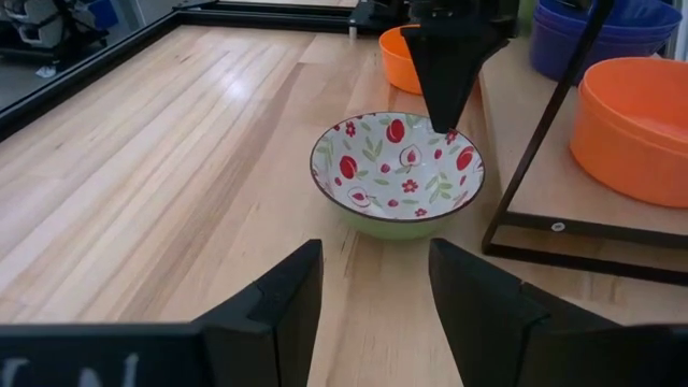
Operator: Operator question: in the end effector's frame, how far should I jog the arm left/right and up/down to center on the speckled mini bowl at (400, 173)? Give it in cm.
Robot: 3.5 right and 2.8 down
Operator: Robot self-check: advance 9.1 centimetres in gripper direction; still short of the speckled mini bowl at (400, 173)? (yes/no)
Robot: Yes
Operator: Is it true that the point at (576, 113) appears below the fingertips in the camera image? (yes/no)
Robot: No
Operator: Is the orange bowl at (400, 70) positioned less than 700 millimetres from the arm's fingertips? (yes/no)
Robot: Yes
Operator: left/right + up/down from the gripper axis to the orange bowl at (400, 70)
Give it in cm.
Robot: 5.1 right and 5.6 up
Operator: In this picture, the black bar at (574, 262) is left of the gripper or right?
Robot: right
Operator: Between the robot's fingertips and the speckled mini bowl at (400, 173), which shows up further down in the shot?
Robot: The robot's fingertips
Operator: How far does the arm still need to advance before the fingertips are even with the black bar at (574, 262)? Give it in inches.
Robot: 4.7
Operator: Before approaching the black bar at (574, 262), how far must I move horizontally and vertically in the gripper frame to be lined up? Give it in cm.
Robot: 15.2 right and 7.3 down
